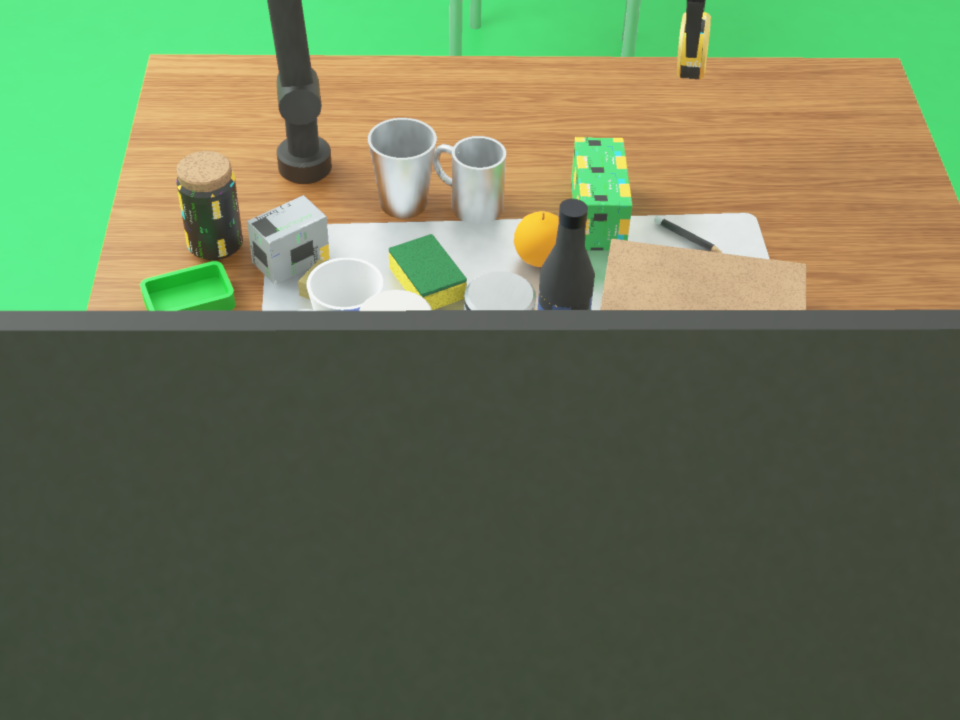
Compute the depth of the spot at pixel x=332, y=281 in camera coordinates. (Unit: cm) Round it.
161cm.
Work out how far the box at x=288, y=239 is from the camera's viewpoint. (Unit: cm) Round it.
166cm.
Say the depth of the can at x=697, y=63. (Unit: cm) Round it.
177cm.
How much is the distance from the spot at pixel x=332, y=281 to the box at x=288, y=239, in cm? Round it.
9cm.
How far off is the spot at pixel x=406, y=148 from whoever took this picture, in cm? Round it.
179cm.
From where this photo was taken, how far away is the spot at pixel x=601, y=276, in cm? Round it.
172cm.
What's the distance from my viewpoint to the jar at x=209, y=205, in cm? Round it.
165cm.
